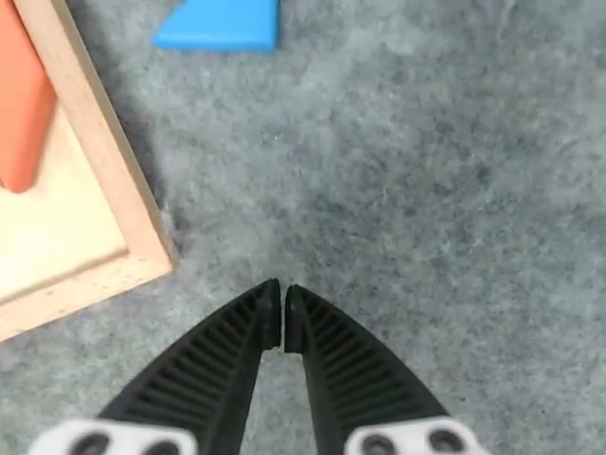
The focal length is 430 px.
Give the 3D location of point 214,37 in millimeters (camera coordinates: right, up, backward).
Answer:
(-27, 52, -117)

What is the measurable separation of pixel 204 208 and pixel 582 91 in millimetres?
118

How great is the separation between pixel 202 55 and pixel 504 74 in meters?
0.09

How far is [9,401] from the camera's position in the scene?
138mm

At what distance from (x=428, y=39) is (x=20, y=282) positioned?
142 mm

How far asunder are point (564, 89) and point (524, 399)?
0.10 metres

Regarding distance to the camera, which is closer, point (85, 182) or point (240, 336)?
point (240, 336)

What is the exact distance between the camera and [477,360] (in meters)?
0.14

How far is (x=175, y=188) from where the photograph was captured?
130 millimetres

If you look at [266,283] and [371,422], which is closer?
[371,422]

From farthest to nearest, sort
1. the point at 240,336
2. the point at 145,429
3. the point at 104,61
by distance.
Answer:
the point at 104,61
the point at 240,336
the point at 145,429

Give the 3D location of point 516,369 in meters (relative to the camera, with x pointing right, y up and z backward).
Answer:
(0.065, -0.045, -0.137)

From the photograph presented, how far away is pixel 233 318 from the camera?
107mm

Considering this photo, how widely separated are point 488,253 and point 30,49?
142mm

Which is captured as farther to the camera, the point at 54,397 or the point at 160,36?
the point at 54,397

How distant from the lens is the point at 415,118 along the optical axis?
0.416 feet

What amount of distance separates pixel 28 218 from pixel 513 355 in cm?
15.6

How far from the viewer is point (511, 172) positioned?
5.09 inches

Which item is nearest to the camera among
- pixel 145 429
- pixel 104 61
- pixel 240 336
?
pixel 145 429

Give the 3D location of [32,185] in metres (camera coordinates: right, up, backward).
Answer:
(-0.083, 0.013, -0.127)

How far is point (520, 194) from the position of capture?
0.13 meters

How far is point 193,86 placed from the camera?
127 millimetres

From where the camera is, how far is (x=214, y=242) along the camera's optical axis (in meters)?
0.13
